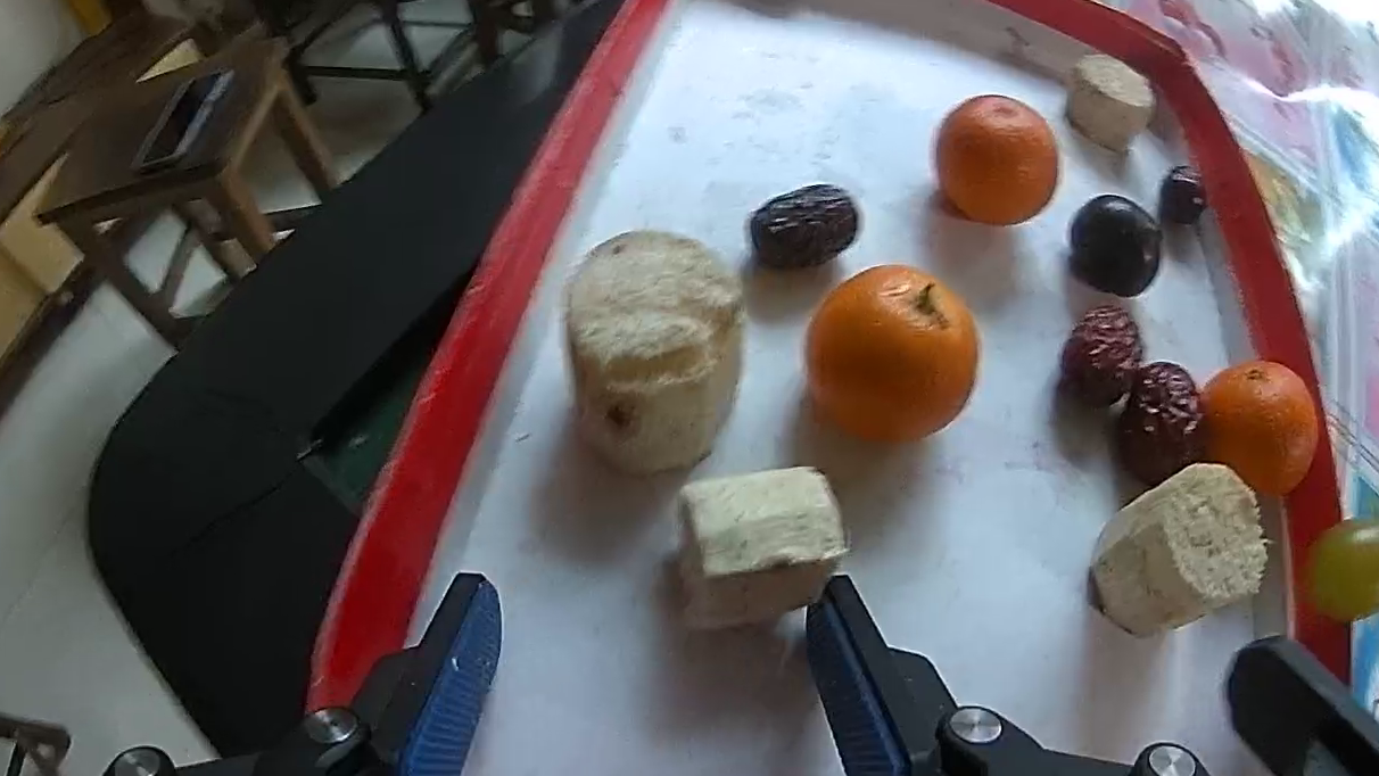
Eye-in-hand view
- To shrink the gap between the dark plum and the small cane block at (759,550), which way in the picture should the dark plum be slid, left or right?
(A) left
(B) right
- (A) left
- Swinging the camera left or right: which one points it more at the dark plum?
(A) left
(B) right
- (B) right
